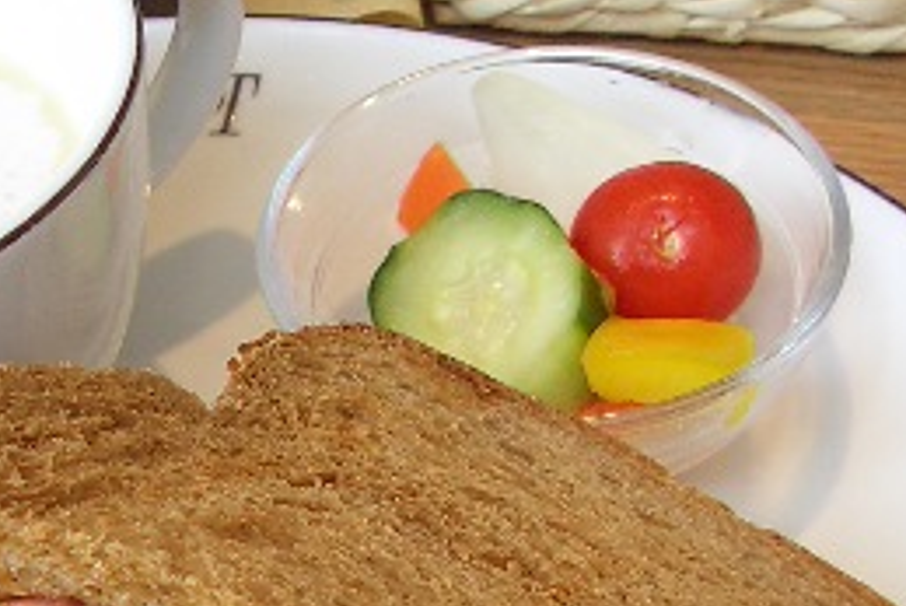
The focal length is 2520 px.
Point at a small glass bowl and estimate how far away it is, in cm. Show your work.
Location: (641, 99)
Endpoints: (278, 176), (844, 246)
Span in the image = sqrt((844 - 278)**2 + (246 - 176)**2) = 570 px
True span ~ 7.5 cm
Distance = focal length * true span / span in the image = 2520 * 7.5 / 570 = 33.2 cm
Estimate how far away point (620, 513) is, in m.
0.26
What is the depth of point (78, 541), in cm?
22.6
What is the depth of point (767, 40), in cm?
37.8
